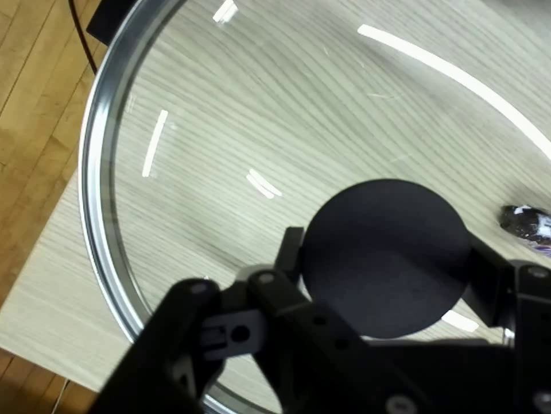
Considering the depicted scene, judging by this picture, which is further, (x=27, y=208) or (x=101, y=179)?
(x=27, y=208)

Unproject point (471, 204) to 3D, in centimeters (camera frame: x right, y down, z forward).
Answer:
(14.7, -0.2, 30.9)

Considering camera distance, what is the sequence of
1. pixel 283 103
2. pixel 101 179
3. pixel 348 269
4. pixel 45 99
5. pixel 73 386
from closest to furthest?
1. pixel 348 269
2. pixel 101 179
3. pixel 283 103
4. pixel 45 99
5. pixel 73 386

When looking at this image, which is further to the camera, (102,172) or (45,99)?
(45,99)

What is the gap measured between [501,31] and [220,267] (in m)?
0.258

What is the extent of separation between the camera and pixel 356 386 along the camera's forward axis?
73 millimetres

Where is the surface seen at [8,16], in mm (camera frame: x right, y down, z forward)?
(-595, -426, 974)

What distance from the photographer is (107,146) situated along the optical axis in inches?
8.63

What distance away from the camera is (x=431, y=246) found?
143 millimetres

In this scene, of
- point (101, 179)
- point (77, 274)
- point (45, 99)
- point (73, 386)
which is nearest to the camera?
point (101, 179)

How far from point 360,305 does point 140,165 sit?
0.209m

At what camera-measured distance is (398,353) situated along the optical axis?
0.090m

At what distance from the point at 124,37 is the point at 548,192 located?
0.991ft

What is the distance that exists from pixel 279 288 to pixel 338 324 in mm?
27

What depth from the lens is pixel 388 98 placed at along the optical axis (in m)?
0.288

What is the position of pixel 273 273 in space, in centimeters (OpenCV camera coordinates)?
(0.0, 2.0, 12.4)

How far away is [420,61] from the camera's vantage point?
282mm

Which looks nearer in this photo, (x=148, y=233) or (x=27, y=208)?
(x=148, y=233)

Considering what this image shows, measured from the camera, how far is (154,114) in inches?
11.53

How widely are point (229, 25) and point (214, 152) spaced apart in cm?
8.4

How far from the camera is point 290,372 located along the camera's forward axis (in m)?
0.104

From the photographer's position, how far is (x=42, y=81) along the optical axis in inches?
39.69

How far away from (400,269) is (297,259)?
1.49 inches
